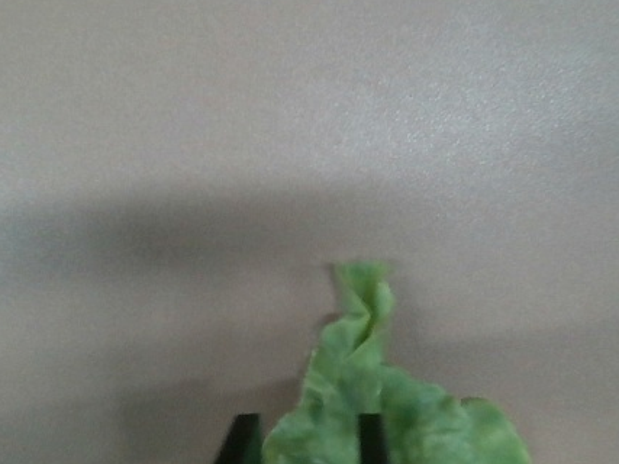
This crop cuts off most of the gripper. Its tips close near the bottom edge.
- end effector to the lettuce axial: 1.7 cm
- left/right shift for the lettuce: right 4.9 cm
